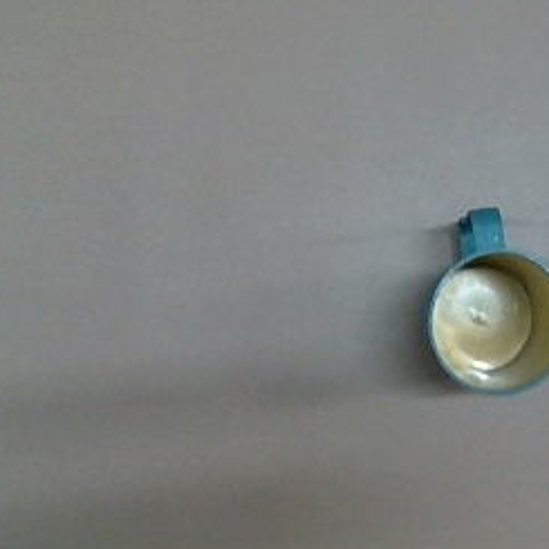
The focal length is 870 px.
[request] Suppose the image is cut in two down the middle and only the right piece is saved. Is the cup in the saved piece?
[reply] yes
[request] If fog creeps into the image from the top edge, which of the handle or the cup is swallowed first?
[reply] the handle
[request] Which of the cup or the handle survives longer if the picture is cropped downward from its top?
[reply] the cup
